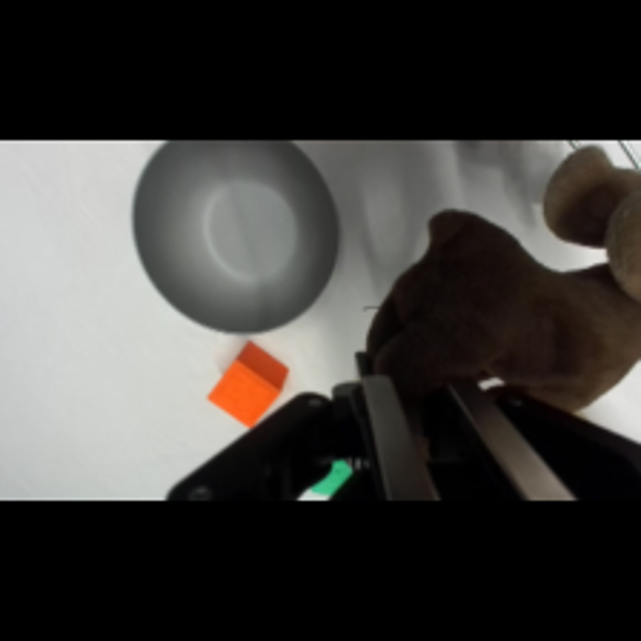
The distance between the lens and the spot at (430, 175) is 321 millimetres.
The scene depth at the block at (247, 384) is 342 millimetres.
The camera's distance to the grey bowl at (236, 230) comes out to 345 millimetres.
The z-distance from the camera to the spot at (190, 178) is 315 millimetres.
Of the two, the spot at (527, 230) and the spot at (201, 427), the farther is the spot at (201, 427).
The camera is separated from the spot at (115, 410) by 420 millimetres.
Judging by eye, the spot at (233, 227) is 344 millimetres from the camera.
